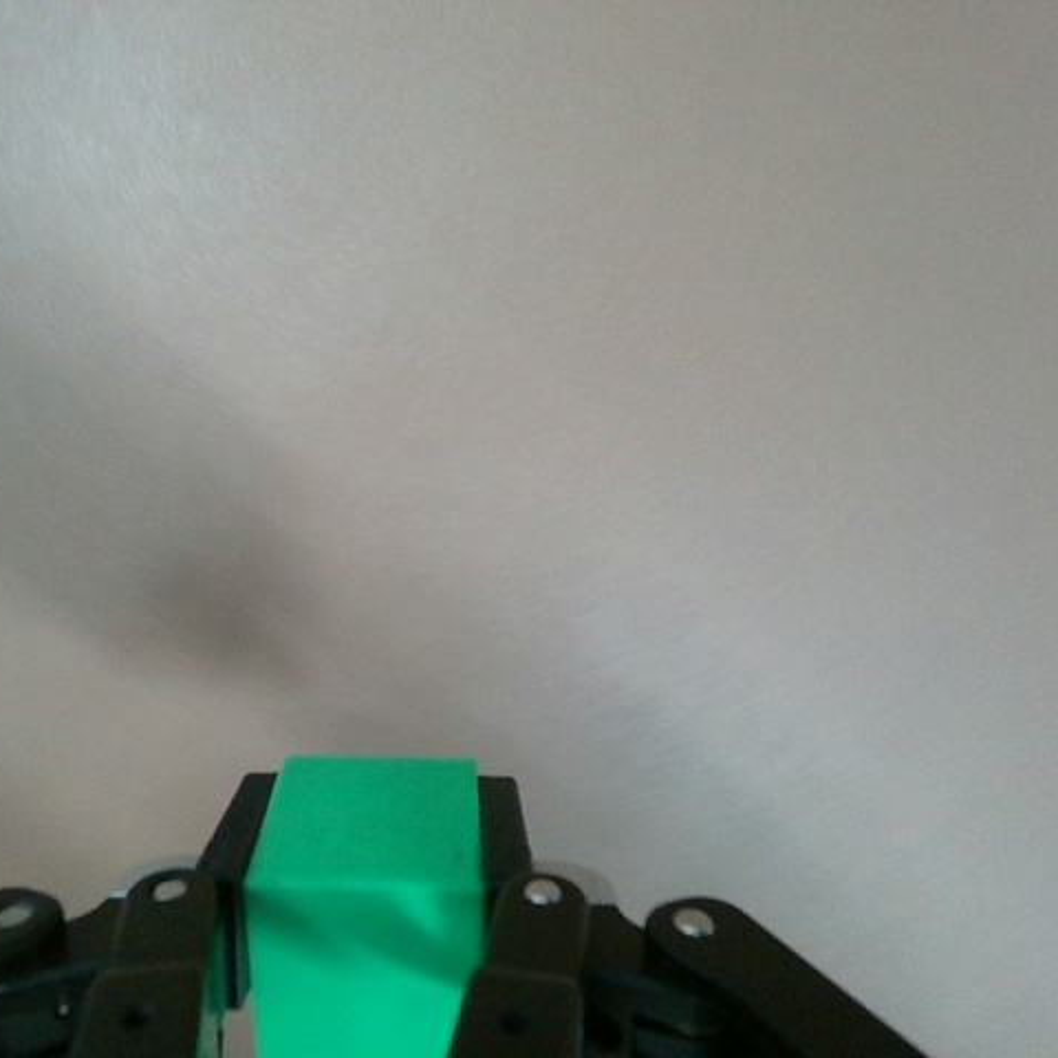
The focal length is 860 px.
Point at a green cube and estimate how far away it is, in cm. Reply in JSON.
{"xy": [364, 891], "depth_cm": 12.1}
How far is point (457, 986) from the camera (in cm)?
12.6
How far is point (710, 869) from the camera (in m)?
0.252
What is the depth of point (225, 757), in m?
0.232
